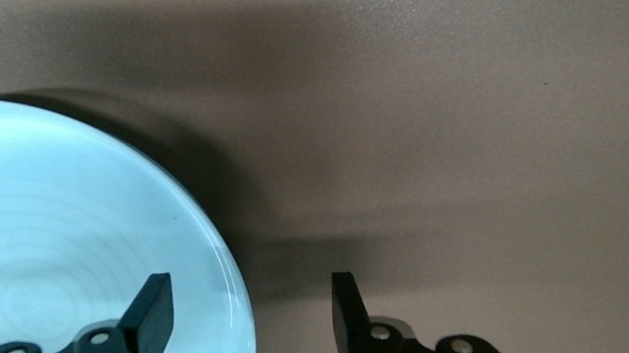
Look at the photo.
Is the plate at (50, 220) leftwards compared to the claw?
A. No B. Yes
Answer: B. Yes
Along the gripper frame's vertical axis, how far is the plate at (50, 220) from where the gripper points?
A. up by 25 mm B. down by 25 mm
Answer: A. up by 25 mm
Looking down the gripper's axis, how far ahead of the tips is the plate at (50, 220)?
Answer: 11 mm
